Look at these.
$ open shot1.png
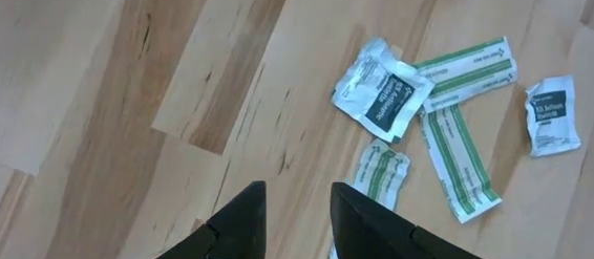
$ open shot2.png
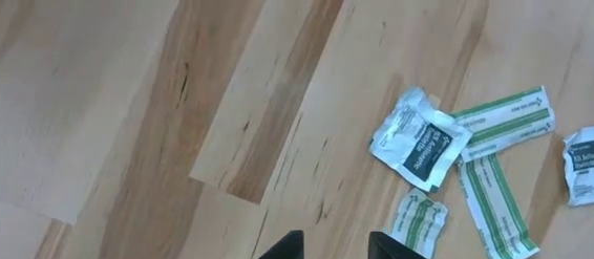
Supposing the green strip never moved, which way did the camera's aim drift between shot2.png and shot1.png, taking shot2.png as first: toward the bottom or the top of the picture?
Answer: The bottom.
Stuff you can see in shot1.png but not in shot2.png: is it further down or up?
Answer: Down.
